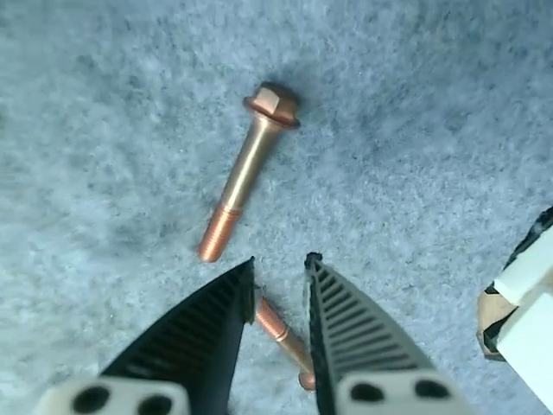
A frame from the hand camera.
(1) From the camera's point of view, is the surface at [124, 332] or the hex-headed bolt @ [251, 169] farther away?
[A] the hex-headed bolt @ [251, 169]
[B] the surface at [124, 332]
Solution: B
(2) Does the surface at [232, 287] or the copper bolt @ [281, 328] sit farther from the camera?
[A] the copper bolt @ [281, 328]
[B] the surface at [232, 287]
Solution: A
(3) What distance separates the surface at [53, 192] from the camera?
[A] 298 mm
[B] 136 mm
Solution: B
